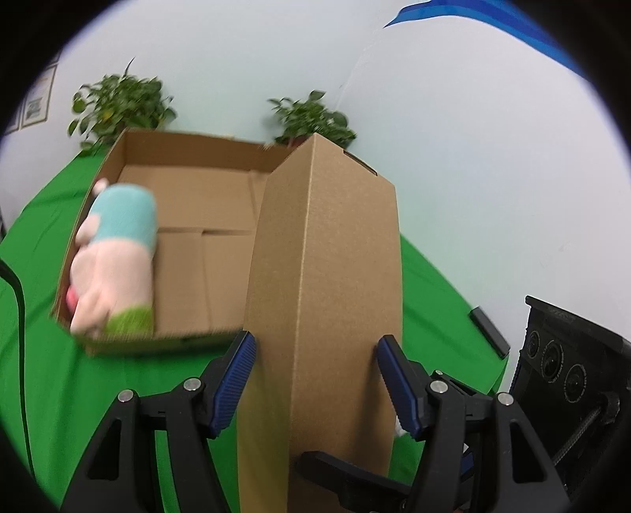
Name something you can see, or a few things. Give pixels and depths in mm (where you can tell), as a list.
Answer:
- green cloth (47, 379)
- large open cardboard tray (189, 190): 377 mm
- long brown cardboard box (323, 300): 108 mm
- dark cable (20, 316)

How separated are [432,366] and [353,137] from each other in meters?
1.08

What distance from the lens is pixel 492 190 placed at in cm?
56.3

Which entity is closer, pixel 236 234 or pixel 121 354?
pixel 121 354

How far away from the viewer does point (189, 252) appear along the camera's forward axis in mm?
317

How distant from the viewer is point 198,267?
0.31 m

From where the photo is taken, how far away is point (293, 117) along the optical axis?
103.3 cm

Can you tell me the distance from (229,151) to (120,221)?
287 millimetres

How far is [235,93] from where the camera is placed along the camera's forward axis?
3.202ft

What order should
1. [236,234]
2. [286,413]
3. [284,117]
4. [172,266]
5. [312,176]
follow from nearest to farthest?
[286,413]
[312,176]
[172,266]
[236,234]
[284,117]

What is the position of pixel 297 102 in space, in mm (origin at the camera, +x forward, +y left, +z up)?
(1059, 112, 884)

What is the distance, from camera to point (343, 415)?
3.88 inches

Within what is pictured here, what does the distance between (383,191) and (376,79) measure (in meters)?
1.20

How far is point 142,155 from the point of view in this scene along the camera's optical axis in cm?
33.0

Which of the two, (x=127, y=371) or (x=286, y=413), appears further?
(x=127, y=371)

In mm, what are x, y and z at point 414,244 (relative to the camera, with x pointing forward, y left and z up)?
(845, -352, 96)

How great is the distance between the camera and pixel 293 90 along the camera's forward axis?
107.2 cm

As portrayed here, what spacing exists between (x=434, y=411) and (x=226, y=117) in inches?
55.92
